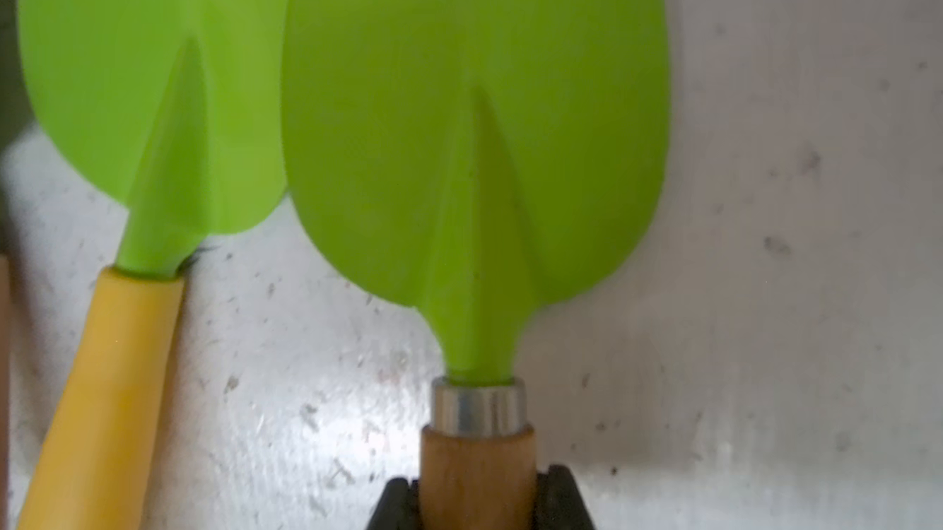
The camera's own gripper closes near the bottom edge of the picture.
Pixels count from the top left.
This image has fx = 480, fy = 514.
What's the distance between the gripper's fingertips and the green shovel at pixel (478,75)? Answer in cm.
8 cm
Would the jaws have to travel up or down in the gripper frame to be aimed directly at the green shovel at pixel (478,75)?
up
